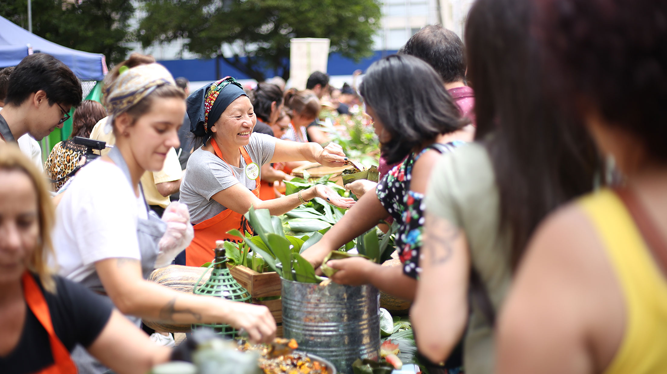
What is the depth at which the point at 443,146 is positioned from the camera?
5.00 ft

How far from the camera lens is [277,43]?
2939 centimetres

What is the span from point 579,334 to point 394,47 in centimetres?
4173

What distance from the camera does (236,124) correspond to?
9.95ft

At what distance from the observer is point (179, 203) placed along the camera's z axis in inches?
74.7

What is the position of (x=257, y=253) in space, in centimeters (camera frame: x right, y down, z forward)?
(-31, 27, 209)

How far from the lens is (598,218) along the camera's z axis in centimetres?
79

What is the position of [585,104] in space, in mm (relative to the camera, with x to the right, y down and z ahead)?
(407, -134, 834)

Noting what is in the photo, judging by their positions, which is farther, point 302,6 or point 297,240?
point 302,6

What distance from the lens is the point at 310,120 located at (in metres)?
6.21

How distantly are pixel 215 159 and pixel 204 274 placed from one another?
1047mm

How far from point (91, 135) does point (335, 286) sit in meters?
2.99

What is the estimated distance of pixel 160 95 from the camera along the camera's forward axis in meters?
1.62

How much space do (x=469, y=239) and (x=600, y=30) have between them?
49 cm

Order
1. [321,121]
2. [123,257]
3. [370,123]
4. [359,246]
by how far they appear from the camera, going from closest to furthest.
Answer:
[123,257], [359,246], [370,123], [321,121]

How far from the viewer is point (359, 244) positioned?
2150 mm

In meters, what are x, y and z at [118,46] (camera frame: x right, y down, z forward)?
(-10.82, -7.05, 25.94)

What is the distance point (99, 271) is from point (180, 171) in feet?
7.49

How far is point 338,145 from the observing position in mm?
3328

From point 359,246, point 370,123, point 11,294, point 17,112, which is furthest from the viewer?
point 370,123

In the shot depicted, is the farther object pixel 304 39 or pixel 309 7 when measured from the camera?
pixel 309 7

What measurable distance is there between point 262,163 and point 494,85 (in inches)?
105

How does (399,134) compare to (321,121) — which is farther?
(321,121)
